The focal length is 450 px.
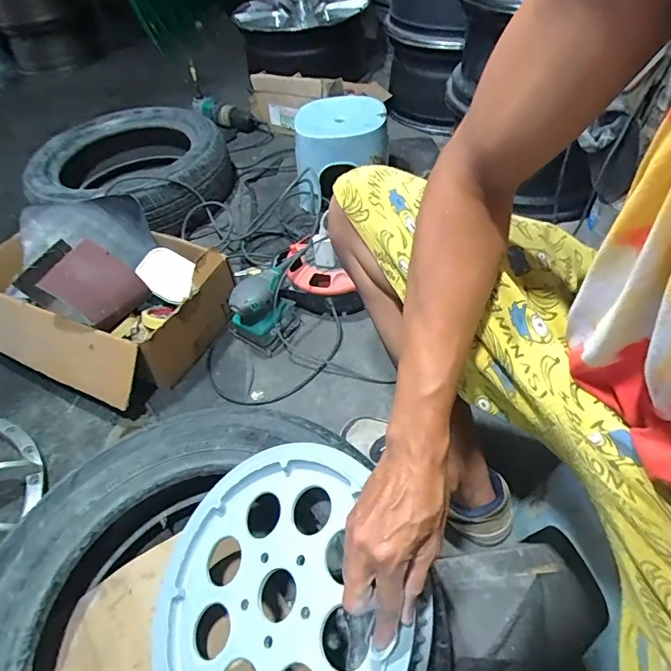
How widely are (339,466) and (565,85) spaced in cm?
39.5

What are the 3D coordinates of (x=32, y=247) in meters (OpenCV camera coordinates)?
(-0.661, -0.193, 0.980)

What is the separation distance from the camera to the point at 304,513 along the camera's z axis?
55.8 cm

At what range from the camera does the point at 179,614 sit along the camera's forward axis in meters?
0.507

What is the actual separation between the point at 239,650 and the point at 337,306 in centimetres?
60.3

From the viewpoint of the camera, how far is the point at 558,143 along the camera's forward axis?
28.7 cm

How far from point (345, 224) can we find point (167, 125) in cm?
111.2

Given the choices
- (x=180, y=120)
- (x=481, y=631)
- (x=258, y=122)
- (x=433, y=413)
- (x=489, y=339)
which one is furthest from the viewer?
(x=258, y=122)

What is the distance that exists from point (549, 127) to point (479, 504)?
465 millimetres

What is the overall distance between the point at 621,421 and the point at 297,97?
1323mm

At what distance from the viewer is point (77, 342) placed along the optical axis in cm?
79.3

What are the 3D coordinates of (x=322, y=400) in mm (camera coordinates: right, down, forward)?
(-24, 117, 810)

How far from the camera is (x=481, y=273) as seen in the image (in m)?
0.368

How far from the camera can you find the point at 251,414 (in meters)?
0.631

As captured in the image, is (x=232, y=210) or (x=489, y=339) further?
(x=232, y=210)

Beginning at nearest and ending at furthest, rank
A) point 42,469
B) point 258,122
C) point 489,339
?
point 489,339, point 42,469, point 258,122

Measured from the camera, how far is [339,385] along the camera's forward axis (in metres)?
0.823

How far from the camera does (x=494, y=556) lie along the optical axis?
0.622 m

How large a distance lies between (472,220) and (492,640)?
1.650 ft

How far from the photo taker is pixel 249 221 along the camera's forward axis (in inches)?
46.61

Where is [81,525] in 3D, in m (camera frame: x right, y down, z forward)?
(-0.317, 0.237, 0.561)

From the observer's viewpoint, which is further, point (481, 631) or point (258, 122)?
point (258, 122)

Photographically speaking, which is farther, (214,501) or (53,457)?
(53,457)
